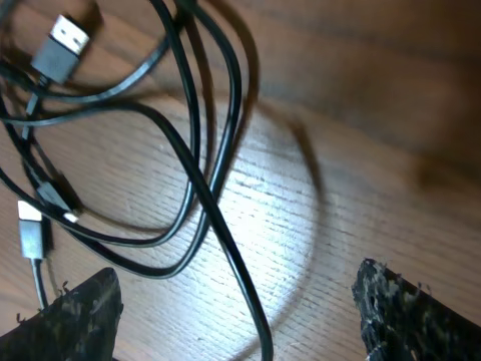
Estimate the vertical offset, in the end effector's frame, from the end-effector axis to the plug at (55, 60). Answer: up: 5.9 cm
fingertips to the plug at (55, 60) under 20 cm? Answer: yep
